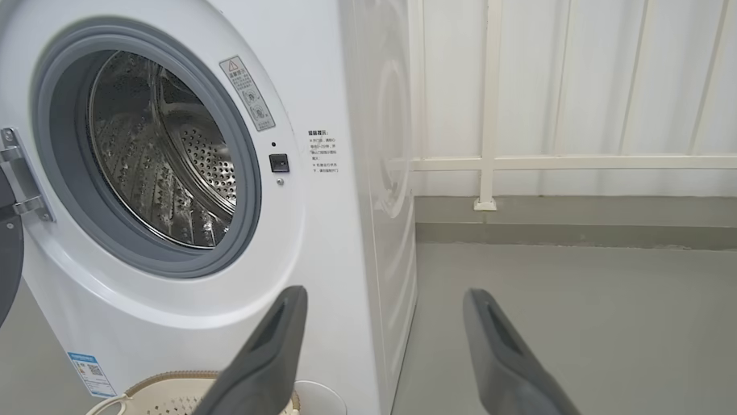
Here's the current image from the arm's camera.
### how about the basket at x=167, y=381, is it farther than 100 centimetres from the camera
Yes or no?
No.

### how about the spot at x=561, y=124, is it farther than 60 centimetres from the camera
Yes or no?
Yes.

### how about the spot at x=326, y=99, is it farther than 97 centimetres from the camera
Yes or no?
No.

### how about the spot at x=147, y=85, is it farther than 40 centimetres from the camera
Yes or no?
Yes.

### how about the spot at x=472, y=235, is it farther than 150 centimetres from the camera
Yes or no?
No.

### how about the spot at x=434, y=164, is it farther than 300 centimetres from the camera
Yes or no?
No.

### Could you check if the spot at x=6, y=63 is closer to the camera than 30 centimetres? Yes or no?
No.

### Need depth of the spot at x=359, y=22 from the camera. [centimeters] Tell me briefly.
42.8 centimetres.

